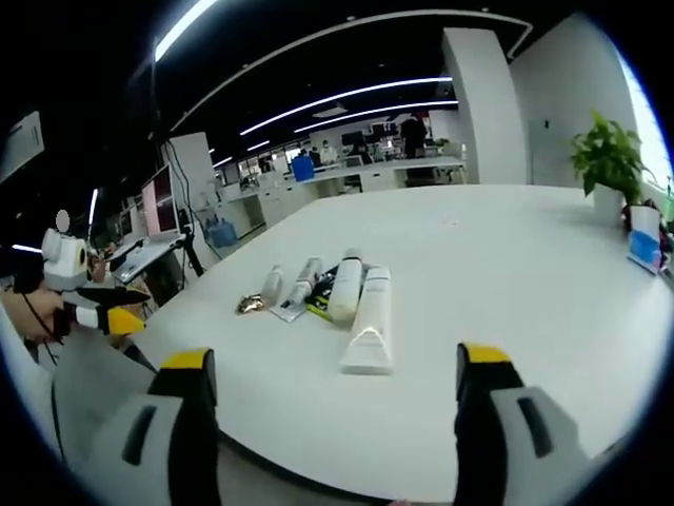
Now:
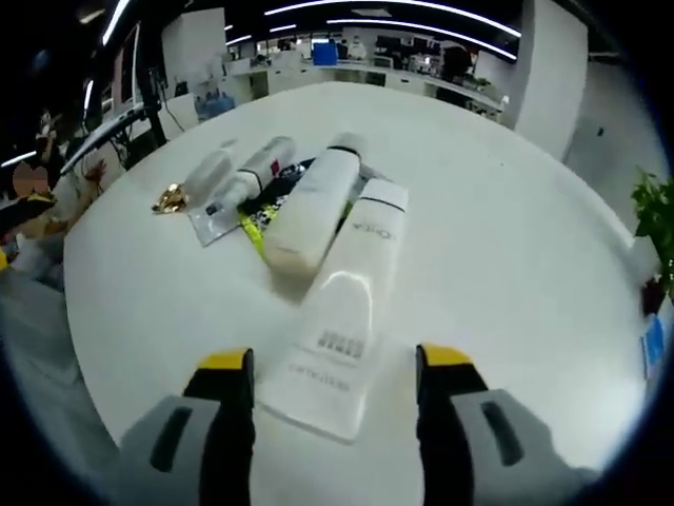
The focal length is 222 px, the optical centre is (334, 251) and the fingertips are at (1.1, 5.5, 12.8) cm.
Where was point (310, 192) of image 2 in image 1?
[343, 282]
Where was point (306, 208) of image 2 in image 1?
[344, 289]
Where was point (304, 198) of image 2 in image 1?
[342, 285]
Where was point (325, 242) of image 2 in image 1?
[356, 301]
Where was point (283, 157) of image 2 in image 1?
[318, 269]
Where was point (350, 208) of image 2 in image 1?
[362, 285]
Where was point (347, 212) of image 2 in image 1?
[362, 287]
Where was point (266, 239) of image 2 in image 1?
[330, 305]
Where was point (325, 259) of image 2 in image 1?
[358, 308]
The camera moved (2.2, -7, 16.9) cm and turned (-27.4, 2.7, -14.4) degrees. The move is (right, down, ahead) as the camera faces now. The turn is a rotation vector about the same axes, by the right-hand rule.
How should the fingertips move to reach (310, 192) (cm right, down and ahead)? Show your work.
In image 1: (343, 282)
Lens distortion: small
With the camera's turn undone = (343, 282) rotated by (27.4, -2.7, 14.4) degrees = (338, 174)
Disparity in x = 338 - 310 = 28 px
Pixels from centre = 338 - 334 = 4 px
Depth = (focal length * move right - pixels from centre * move ahead) / disparity = (222 * 2.2 - 4 * 16.9) / 28 = (488.4 - 67.6) / 28 = 420.8 / 28 = 15.0 cm
Right of the camera = (x - centre x) * depth / focal length = (310 - 334) * 15.0 / 222 = -1.6 cm
Down from the camera = (y - centre y) * depth / focal length = (192 - 251) * 15.0 / 222 = -4.0 cm
Offset = (right, down, depth) - fingertips = (-1.6, -4.0, 15.0) - (1.1, 5.5, 12.8) = (-2.7, -9.5, 2.2) cm
Is that point where the fingertips would close? no
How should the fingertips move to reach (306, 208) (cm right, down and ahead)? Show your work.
In image 1: (344, 289)
Lens distortion: small
With the camera's turn undone = (344, 289) rotated by (27.4, -2.7, 14.4) degrees = (337, 181)
Disparity in x = 337 - 306 = 31 px
Pixels from centre = 337 - 334 = 3 px
Depth = (focal length * move right - pixels from centre * move ahead) / disparity = (222 * 2.2 - 3 * 16.9) / 31 = (488.4 - 50.7) / 31 = 437.7 / 31 = 14.1 cm
Right of the camera = (x - centre x) * depth / focal length = (306 - 334) * 14.1 / 222 = -1.8 cm
Down from the camera = (y - centre y) * depth / focal length = (208 - 251) * 14.1 / 222 = -2.7 cm
Offset = (right, down, depth) - fingertips = (-1.8, -2.7, 14.1) - (1.1, 5.5, 12.8) = (-2.9, -8.2, 1.3) cm
Is that point where the fingertips would close? no
